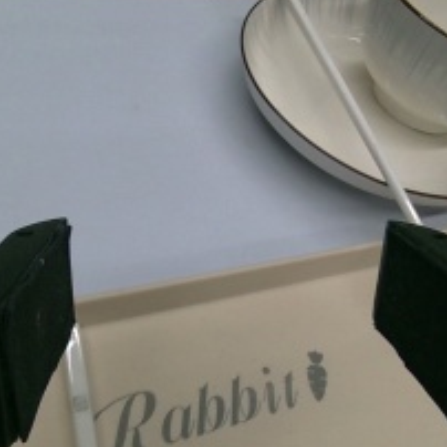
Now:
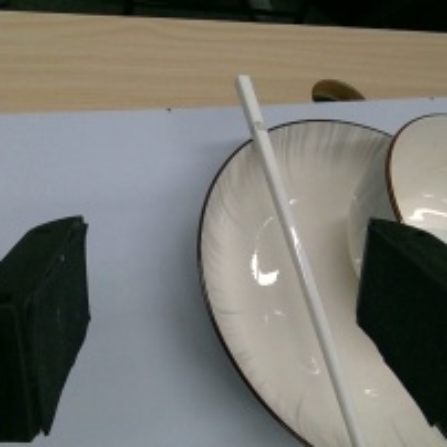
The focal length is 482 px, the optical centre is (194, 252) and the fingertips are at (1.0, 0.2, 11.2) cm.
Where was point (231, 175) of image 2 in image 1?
[261, 16]
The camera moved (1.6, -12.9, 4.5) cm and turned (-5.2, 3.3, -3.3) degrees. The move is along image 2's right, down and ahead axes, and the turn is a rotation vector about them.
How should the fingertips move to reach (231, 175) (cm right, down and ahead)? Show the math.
Same point in image 1: (261, 16)
Lens distortion: small
Without the rotation = (261, 16) rotated by (5.2, -3.3, 3.3) degrees = (251, -35)
Shift in y = -35 - 175 = -210 px
Pixels from centre = -35 - 252 = -287 px
Depth = (focal length × move down - pixels from centre × move ahead) / shift = (482 × (-12.9) - (-287) × 4.5) / (-210) = (-6217.8 - (-1291.5)) / (-210) = -4926.3 / (-210) = 23.5 cm
Right of the camera = (x - centre x) × depth / focal length = (231 - 194) × 23.5 / 482 = 1.8 cm
Down from the camera = (y - centre y) × depth / focal length = (175 - 252) × 23.5 / 482 = -3.8 cm
Offset = (right, down, depth) - fingertips = (1.8, -3.8, 23.5) - (1.0, 0.2, 11.2) = (0.8, -4.0, 12.3) cm
If I closed now, would that point be between the fingertips? no
